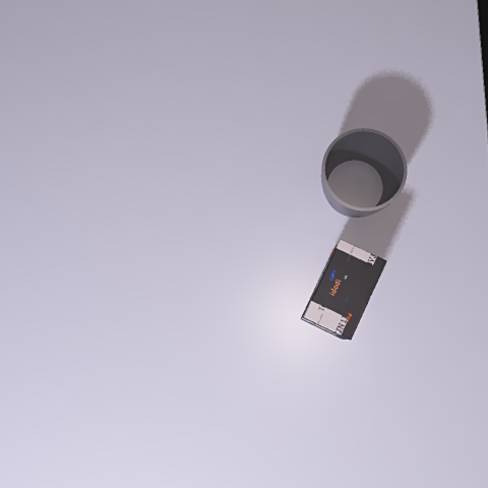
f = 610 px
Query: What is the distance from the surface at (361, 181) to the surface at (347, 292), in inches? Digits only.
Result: 6.0
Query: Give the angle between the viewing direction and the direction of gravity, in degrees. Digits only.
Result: 9
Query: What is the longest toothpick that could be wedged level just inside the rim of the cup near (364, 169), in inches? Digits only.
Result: 3.0
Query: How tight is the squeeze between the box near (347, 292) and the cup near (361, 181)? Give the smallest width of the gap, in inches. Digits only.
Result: 1.3
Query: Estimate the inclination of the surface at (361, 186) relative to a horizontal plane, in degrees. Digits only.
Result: 0
